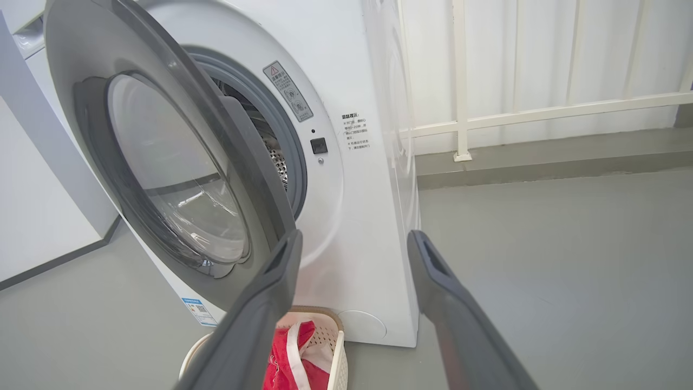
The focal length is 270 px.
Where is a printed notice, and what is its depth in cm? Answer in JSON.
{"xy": [357, 137], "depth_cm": 33.1}
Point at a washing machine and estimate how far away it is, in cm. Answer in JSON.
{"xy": [258, 161], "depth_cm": 21.8}
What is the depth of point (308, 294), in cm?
48.9
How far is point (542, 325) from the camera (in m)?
0.495
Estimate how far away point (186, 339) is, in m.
0.666
